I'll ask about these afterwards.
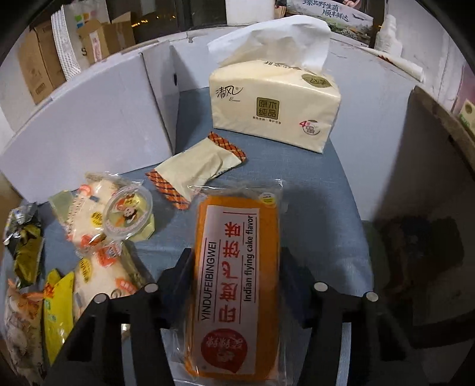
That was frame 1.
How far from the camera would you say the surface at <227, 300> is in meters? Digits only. 0.090
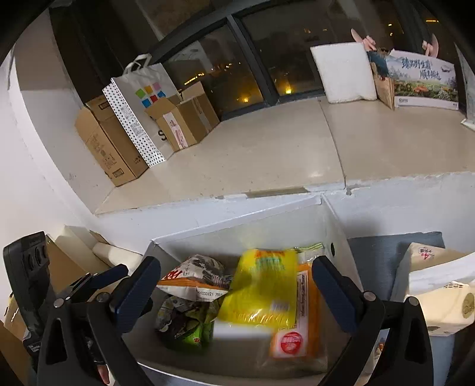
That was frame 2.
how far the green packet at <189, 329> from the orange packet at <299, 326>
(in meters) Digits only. 0.158
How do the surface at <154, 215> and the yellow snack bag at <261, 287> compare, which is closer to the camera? yellow snack bag at <261, 287>
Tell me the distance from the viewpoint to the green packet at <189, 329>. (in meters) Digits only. 0.218
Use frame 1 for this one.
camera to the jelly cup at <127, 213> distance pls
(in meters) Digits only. 0.120
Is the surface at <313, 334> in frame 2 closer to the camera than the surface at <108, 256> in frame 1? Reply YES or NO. NO
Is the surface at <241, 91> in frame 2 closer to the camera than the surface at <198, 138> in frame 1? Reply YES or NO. NO
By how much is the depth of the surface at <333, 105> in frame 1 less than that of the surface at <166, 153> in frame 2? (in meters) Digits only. 0.518
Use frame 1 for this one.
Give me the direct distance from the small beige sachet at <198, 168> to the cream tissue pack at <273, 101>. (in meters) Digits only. 0.098
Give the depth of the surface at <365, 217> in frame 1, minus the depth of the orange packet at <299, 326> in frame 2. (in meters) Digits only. 0.466
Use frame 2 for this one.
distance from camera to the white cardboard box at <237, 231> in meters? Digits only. 0.260
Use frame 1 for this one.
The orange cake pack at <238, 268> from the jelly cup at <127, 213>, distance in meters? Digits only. 0.090
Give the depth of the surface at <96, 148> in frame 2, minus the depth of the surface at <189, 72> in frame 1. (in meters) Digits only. 0.337
